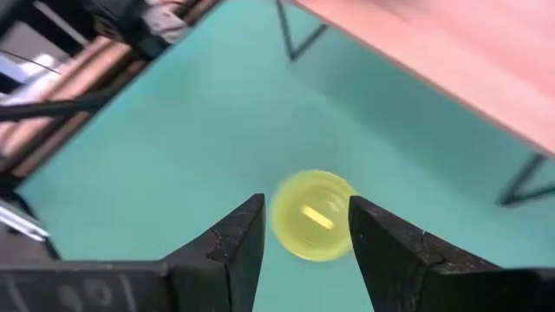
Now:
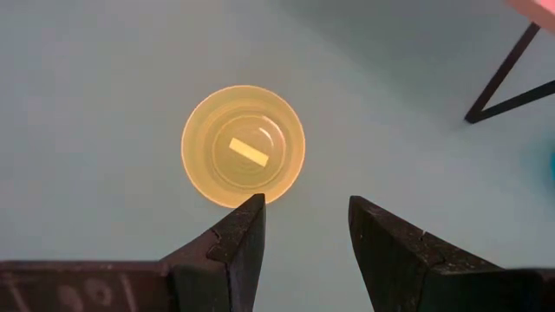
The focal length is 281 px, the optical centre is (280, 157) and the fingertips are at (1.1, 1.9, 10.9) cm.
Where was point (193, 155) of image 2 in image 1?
[280, 219]
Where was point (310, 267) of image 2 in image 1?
out of view
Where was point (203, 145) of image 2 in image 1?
[285, 212]
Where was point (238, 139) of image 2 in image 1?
[310, 207]
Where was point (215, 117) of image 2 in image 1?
[294, 192]
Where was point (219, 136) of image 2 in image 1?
[297, 206]
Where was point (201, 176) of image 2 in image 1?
[283, 234]
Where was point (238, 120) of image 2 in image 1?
[311, 194]
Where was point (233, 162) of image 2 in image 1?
[307, 225]
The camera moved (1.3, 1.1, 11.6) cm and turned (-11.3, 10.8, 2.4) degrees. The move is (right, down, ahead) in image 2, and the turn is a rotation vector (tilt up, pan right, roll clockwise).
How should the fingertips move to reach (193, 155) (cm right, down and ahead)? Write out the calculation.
Match in image 1: (280, 219)
Lens distortion: small
Corrected for the turn = (280, 219) rotated by (11.3, -10.8, -2.4) degrees = (228, 164)
Shift in x = 228 − 193 = 35 px
Pixels from centre = 228 − 280 = -52 px
Depth = (focal length × move right − pixels from centre × move ahead) / shift = (281 × 1.3 − (-52) × 11.6) / 35 = (365.3 − (-603.2)) / 35 = 968.5 / 35 = 27.7 cm
Right of the camera = (x − centre x) × depth / focal length = (193 − 280) × 27.7 / 281 = -8.6 cm
Down from the camera = (y − centre y) × depth / focal length = (155 − 157) × 27.7 / 281 = -0.2 cm
Offset = (right, down, depth) − fingertips = (-8.6, -0.2, 27.7) − (1.1, 1.9, 10.9) = (-9.7, -2.1, 16.8) cm
Would the fingertips close on that exact spot? no
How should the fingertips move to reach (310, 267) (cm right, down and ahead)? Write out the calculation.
Match in image 1: out of view, so can't triangulate
Depth by eye ≈ 30.0 cm
Right of the camera = (x − centre x) × depth / focal length = (310 − 280) × 30.0 / 281 = 3.2 cm
Down from the camera = (y − centre y) × depth / focal length = (267 − 157) × 30.0 / 281 = 11.7 cm
Offset = (right, down, depth) − fingertips = (3.2, 11.7, 30.0) − (1.1, 1.9, 10.9) = (2.1, 9.8, 19.1) cm
Would the fingertips close on that exact spot? no
